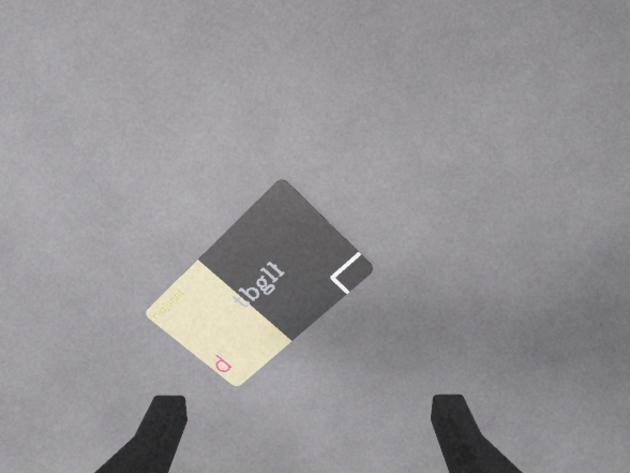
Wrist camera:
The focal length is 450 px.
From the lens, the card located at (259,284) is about 19.0cm away.
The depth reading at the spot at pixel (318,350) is 20.1cm.
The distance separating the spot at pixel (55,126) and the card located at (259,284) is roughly 9.8cm.
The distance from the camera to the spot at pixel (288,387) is 20.8cm.
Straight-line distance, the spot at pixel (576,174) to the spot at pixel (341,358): 12.2cm.
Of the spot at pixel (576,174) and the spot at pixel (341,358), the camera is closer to the spot at pixel (576,174).
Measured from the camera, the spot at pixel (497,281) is 18.7cm away.
